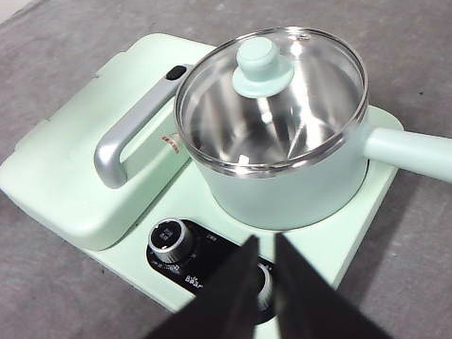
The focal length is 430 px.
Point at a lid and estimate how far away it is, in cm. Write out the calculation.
Position in the image: (274, 100)
Endpoints: (179, 130), (364, 73)
Size in pixels = √((364 - 179)² + (130 - 73)²) = 194 px
Physical size ≈ 15.0 cm
Depth = focal length · physical size / size in pixels = 430 · 15.0 / 194 = 33.2 cm
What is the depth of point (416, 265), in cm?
37.3
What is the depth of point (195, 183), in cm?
41.1
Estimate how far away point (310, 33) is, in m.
0.352
